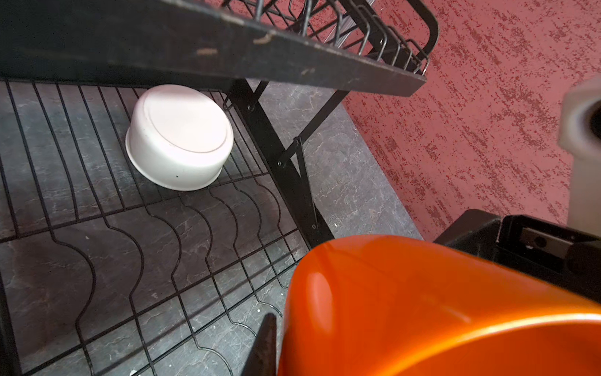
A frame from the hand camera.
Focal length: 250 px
Between the point at (x=112, y=90) and the point at (x=314, y=167), the one lying at greater depth is the point at (x=314, y=167).
Of the pair the point at (x=344, y=188) and the point at (x=331, y=48), the one farther out is the point at (x=344, y=188).
The segment joining the point at (x=331, y=48) and the point at (x=180, y=232) has a length of 9.0 in.
The estimated depth of the point at (x=0, y=257) from the camera is 7.1 in.
The estimated depth of the point at (x=180, y=232) from the camera is 10.0 in.
